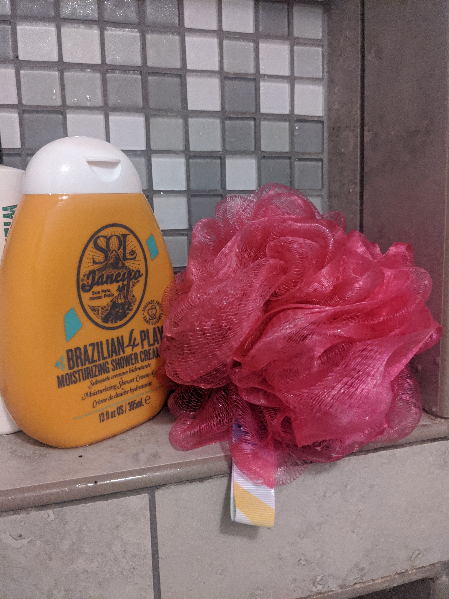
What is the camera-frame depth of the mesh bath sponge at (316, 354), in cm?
24.0
